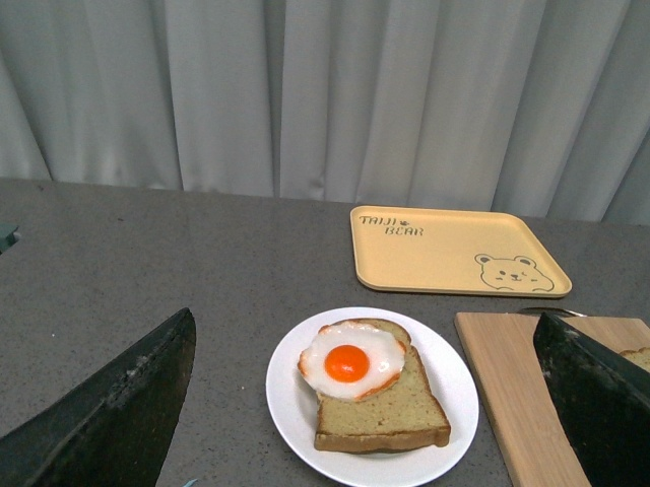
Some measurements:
1. Vertically, in the gripper's view, how far is the plate at (457,396) from the jaws' center line in inches?
Around 9.5 inches down, I think.
2. Camera-to-plate at (457,396) range in inches?
Approximately 14.9 inches.
3. In this wrist-cam shot, is the plate at (457,396) on the left or the right side of the fingers?
Hmm, right.
